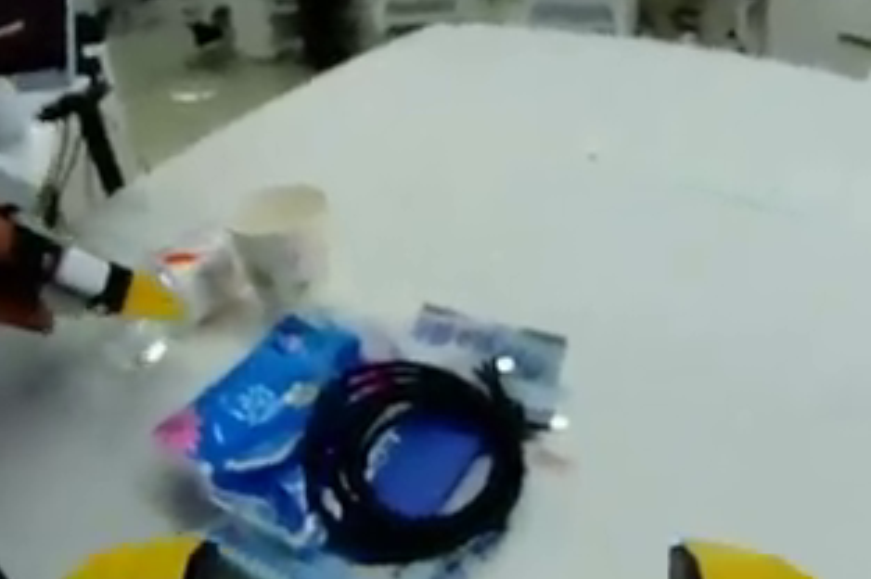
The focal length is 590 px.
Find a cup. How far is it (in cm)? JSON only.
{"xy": [262, 235], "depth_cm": 35.7}
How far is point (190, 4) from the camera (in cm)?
402.9
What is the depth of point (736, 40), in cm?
254.2
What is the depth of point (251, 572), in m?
0.224
